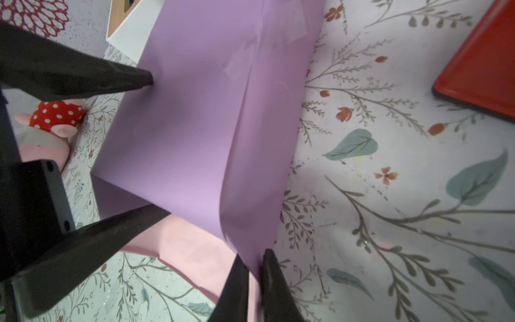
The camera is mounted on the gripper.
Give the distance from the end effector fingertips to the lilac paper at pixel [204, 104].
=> 7.9 centimetres
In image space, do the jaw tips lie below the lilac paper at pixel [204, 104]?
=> yes
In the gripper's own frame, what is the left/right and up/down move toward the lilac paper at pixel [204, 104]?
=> left 2.6 centimetres, then up 7.0 centimetres
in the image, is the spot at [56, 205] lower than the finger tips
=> no
